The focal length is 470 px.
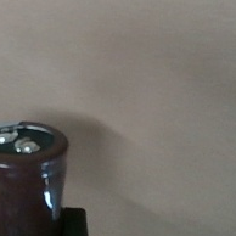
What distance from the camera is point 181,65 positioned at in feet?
0.543

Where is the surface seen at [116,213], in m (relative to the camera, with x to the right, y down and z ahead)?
(-0.001, 0.036, 0.186)

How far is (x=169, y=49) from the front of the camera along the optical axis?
0.539 feet

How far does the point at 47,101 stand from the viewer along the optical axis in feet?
0.574

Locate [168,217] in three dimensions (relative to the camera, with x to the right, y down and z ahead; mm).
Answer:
(18, 37, 184)

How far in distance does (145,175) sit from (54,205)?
0.054 metres

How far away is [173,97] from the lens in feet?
0.556

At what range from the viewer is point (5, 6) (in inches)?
6.50

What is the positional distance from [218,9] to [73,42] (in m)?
0.050

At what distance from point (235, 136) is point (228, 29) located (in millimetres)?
38

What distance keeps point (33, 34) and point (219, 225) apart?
9.7cm

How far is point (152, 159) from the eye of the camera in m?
0.178

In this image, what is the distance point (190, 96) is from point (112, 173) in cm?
4.1

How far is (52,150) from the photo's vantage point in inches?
5.22

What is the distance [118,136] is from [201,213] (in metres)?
0.041

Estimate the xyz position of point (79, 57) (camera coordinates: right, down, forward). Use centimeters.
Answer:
(-1.4, -2.2, 16.8)

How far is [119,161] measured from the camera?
17.9 cm

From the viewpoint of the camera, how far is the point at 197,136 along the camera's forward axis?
17.3 centimetres
